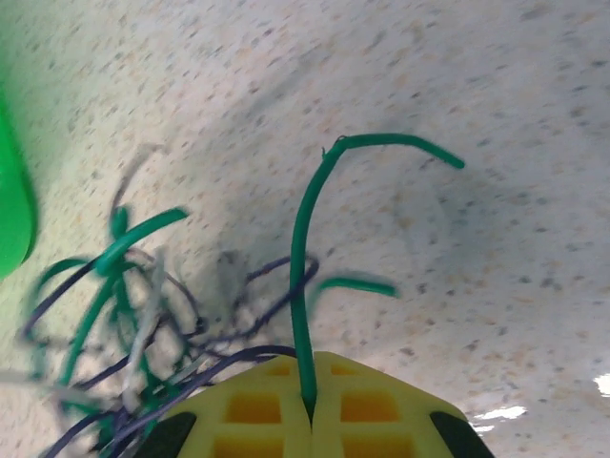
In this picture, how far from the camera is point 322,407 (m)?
approx. 0.06 meters

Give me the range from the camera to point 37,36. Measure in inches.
approx. 8 inches

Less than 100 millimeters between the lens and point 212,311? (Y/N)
N

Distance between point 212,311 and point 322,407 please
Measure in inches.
approx. 4 inches

